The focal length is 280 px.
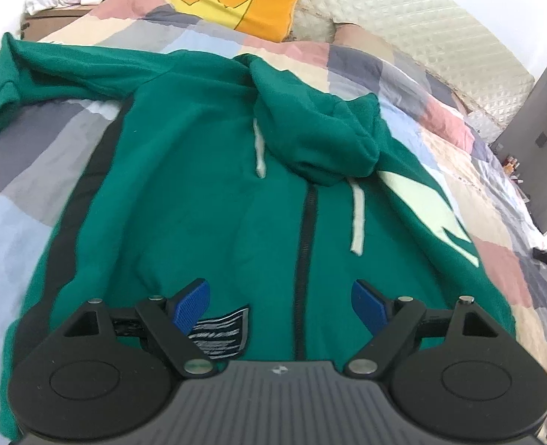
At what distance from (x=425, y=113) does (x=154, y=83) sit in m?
0.76

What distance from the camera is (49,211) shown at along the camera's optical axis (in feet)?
0.68

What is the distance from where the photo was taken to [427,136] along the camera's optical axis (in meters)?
0.71

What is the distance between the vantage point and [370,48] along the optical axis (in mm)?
785

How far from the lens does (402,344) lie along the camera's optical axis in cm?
6.7

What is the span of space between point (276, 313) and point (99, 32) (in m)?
0.73

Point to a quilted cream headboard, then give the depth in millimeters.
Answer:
(411, 33), 820 millimeters

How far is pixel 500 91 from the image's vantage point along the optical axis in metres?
0.88

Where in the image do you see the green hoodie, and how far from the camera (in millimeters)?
(192, 193), 263 millimeters

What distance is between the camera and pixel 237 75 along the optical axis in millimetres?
416

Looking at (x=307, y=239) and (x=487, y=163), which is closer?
(x=307, y=239)

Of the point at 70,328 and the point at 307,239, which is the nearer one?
the point at 70,328

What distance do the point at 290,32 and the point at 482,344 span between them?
1103 mm

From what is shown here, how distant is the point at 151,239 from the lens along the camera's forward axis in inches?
8.43

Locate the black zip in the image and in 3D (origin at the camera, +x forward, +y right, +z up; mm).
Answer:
[305,253], at (257, 30, -29)

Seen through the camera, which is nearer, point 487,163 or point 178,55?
point 178,55

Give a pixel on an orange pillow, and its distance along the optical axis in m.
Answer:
[229,3], 0.681 m

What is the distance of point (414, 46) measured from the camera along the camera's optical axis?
2.811 ft

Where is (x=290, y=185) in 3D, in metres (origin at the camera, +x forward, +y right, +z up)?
(0.306, 0.019, 0.041)

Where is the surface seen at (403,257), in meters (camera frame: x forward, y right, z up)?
(0.296, 0.149, -0.041)

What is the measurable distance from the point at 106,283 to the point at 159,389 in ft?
0.50

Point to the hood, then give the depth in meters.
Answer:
(319, 122), 0.301 meters
